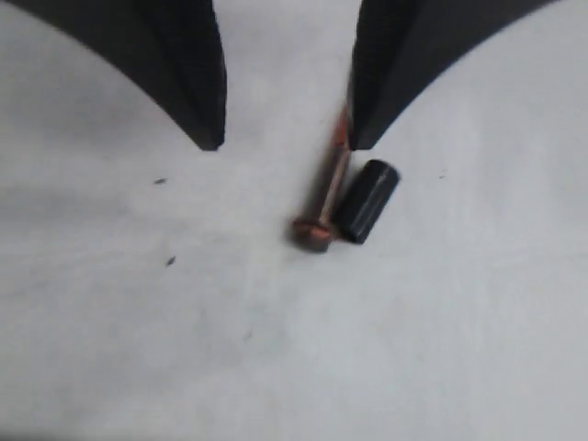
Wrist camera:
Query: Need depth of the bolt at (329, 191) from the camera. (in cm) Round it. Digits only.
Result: 20
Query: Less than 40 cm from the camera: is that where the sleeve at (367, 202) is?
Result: Yes
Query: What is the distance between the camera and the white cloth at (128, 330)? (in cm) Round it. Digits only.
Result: 17
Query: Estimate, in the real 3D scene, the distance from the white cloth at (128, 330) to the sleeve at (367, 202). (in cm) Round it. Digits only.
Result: 11
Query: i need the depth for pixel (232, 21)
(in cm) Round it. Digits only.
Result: 20
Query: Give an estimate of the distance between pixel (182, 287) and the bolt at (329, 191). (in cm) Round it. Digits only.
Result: 8
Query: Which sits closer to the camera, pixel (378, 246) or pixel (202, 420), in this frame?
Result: pixel (202, 420)
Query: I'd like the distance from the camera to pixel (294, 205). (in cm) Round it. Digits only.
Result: 20
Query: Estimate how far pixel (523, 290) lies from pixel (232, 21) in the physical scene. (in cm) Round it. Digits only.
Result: 19
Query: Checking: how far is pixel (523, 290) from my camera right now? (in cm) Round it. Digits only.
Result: 23
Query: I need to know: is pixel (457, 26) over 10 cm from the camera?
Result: No
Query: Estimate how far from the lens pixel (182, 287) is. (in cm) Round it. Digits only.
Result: 18
